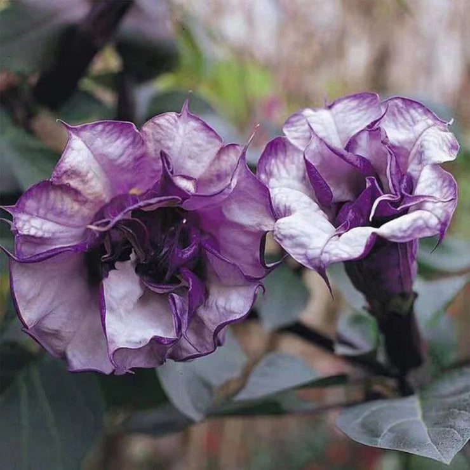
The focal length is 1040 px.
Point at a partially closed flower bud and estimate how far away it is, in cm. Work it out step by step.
Position in the image: (362, 192)
Edges: (345, 96), (387, 327)
Size in pixels = sqrt((387 - 345)**2 + (327 - 96)**2) = 235 px
Physical size ~ 9.0 cm
Distance from the camera = focal length * physical size / size in pixels = 1040 * 9.0 / 235 = 39.8 cm
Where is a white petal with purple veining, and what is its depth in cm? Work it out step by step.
Position in the image: (62, 309)
Edges: (33, 263), (105, 373)
Size in pixels = sqrt((105 - 33)**2 + (373 - 263)**2) = 131 px
Physical size ~ 5.0 cm
Distance from the camera = focal length * physical size / size in pixels = 1040 * 5.0 / 131 = 39.7 cm
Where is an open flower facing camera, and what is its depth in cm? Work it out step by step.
Position in the image: (140, 244)
Edges: (37, 340), (241, 147)
Size in pixels = sqrt((241 - 37)**2 + (340 - 147)**2) = 281 px
Physical size ~ 10.5 cm
Distance from the camera = focal length * physical size / size in pixels = 1040 * 10.5 / 281 = 38.9 cm
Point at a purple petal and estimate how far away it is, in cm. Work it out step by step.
Position in the image: (242, 221)
Edges: (241, 268), (243, 158)
Size in pixels = sqrt((243 - 241)**2 + (268 - 158)**2) = 110 px
Physical size ~ 4.2 cm
Distance from the camera = focal length * physical size / size in pixels = 1040 * 4.2 / 110 = 39.7 cm
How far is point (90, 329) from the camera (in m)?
0.399
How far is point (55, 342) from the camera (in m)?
0.397
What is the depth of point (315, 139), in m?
0.405
